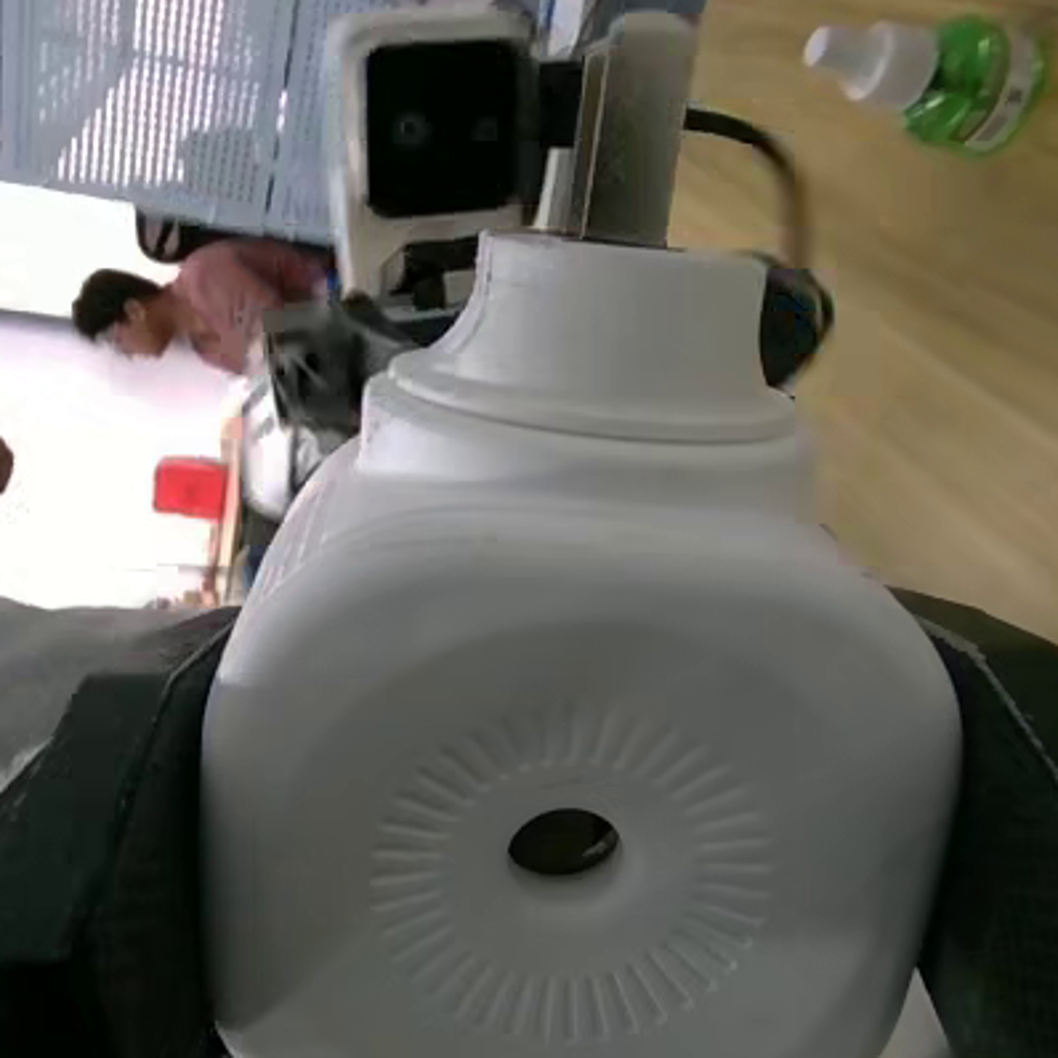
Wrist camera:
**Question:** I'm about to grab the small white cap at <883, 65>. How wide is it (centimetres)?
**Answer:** Probably around 2.6 cm.

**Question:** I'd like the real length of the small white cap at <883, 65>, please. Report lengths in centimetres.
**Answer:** Maybe 4.7 cm.

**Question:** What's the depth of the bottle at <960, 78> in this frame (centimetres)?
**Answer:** Somewhere near 36.9 cm.

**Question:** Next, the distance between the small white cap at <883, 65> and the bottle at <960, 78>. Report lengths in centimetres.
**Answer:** Just about 3.0 cm.

